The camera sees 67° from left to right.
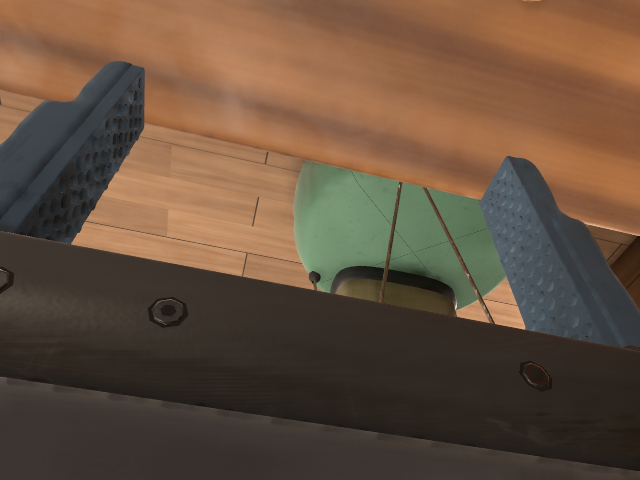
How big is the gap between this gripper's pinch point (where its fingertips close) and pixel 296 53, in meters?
0.11

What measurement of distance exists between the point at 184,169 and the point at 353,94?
0.99 m

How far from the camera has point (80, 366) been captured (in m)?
0.05

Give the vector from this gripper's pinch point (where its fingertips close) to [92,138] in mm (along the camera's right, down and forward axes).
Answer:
(-53, 8, -43)

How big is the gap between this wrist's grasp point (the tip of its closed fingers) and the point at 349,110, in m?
0.12

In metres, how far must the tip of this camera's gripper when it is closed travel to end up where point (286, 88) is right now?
0.12

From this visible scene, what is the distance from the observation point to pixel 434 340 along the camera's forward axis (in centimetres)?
6.7

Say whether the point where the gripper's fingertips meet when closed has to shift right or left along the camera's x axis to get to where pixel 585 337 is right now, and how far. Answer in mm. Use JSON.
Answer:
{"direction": "right", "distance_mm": 54}

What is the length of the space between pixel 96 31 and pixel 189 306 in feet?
0.75

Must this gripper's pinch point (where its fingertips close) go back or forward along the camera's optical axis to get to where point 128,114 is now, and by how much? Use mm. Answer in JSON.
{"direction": "back", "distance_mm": 21}

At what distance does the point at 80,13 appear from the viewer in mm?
231

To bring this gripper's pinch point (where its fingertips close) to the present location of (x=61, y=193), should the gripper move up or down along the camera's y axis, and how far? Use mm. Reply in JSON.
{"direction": "down", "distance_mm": 21}

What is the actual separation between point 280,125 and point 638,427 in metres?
0.23

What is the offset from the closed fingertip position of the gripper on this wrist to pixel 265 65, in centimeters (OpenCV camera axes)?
(-3.0, -5.9, 9.6)

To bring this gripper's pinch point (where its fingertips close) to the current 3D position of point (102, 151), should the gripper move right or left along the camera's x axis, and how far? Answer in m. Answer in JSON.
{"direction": "left", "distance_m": 0.054}

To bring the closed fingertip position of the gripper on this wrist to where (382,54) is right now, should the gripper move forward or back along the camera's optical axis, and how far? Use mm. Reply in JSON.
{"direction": "forward", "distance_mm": 91}

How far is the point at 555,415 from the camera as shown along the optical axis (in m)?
0.06

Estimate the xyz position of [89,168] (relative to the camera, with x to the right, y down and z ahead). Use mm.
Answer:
(-52, -16, 109)

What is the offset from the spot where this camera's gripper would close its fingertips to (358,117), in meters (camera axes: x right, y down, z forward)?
(0.019, -0.036, 0.114)

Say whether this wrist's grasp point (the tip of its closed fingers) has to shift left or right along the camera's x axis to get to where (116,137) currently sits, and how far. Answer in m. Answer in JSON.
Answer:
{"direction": "left", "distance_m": 0.054}
